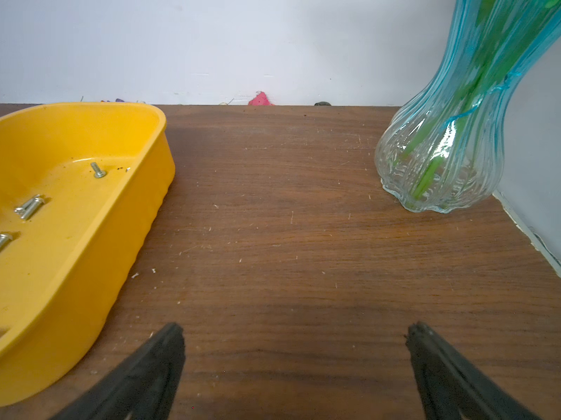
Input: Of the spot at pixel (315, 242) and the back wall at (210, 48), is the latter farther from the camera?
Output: yes
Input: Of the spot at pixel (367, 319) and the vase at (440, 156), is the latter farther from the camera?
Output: yes
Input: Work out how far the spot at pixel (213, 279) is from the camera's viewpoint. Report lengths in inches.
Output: around 7.9 in
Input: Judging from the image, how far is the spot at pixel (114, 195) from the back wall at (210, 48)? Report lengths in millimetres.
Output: around 281 mm
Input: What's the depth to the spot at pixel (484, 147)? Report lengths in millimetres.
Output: around 185 mm
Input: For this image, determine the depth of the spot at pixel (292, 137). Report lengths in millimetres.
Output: around 337 mm
